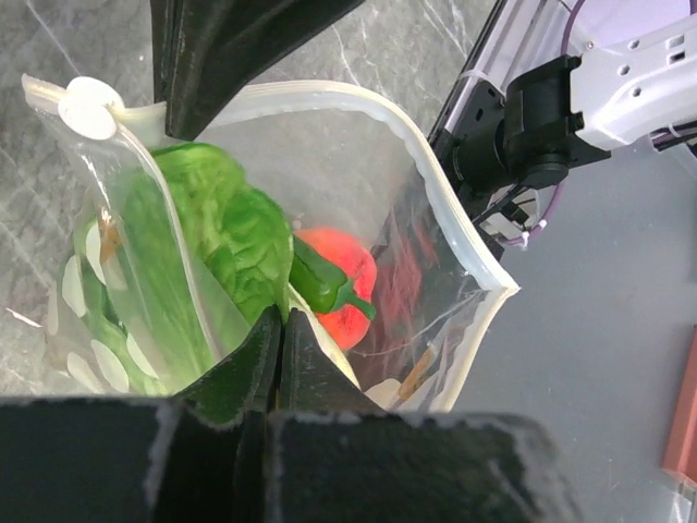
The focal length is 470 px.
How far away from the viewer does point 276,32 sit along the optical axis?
0.471 ft

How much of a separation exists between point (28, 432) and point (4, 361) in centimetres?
33.6

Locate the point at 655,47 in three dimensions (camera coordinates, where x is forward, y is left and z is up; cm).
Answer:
(32.3, -19.9, 14.0)

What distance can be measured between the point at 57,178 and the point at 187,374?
0.776ft

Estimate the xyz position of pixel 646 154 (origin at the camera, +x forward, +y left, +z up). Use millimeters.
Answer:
(667, -400, 145)

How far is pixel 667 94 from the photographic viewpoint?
0.319 meters

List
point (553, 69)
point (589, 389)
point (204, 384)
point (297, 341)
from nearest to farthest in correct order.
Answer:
point (204, 384) < point (297, 341) < point (553, 69) < point (589, 389)

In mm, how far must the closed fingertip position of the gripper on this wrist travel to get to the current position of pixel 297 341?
39

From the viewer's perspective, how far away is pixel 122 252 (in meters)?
0.158

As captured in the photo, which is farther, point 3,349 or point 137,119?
point 3,349

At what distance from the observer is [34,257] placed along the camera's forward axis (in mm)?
306

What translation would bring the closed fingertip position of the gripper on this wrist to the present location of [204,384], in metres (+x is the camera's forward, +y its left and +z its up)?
(-0.064, 0.007, -0.004)

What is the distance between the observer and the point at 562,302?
0.551 metres

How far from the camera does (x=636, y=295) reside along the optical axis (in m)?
0.619

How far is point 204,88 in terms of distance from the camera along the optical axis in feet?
0.447

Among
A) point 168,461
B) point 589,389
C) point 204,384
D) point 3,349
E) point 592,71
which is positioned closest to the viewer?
point 168,461

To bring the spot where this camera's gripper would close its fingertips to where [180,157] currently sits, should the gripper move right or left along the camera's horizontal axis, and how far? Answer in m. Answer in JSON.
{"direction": "left", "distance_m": 0.036}

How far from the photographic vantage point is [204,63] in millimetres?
128

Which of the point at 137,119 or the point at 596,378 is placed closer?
the point at 137,119

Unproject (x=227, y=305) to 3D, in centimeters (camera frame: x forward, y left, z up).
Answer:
(15.2, 4.0, -1.4)

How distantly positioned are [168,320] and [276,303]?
0.045m

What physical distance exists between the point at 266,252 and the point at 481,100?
17.22 inches

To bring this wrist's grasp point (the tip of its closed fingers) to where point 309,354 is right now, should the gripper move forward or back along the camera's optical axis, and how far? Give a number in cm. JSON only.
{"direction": "back", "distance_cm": 4.6}

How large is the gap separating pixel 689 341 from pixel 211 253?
2.375 ft

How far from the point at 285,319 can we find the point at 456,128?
1.367 feet

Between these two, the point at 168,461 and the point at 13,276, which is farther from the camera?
the point at 13,276

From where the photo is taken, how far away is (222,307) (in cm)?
15.2
